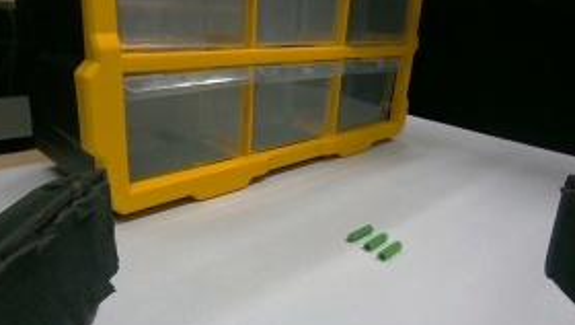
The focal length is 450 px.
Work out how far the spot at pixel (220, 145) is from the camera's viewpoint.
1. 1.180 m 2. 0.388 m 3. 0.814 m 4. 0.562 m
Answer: 2.
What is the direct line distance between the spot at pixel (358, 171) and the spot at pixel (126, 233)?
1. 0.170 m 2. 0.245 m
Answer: 2.
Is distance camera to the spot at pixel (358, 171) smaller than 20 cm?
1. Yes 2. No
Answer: 2.
